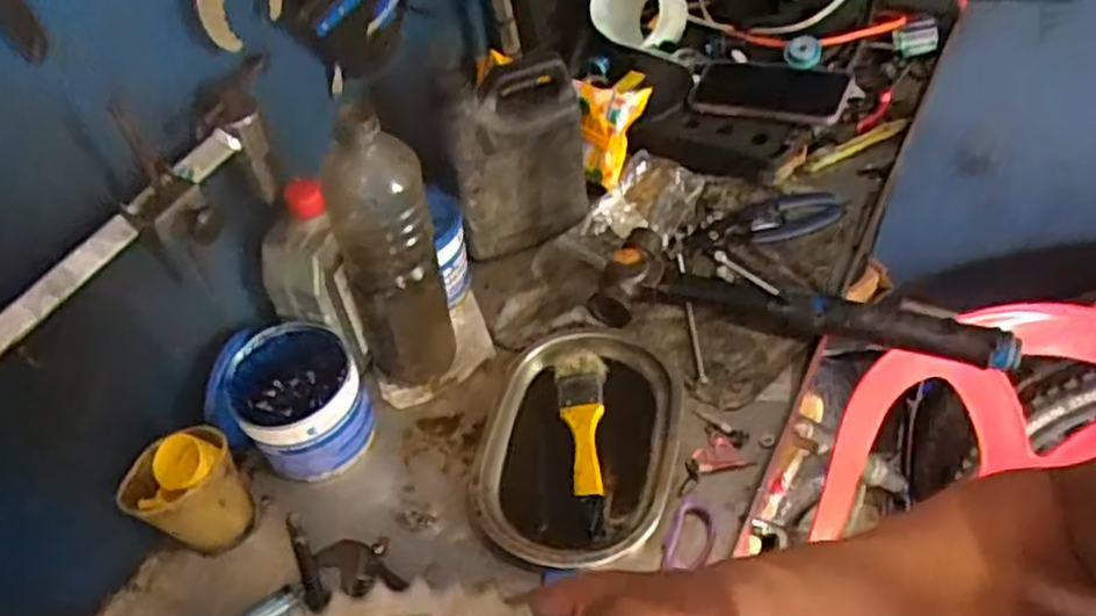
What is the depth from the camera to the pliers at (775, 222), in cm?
81.7
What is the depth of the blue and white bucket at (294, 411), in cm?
68.5
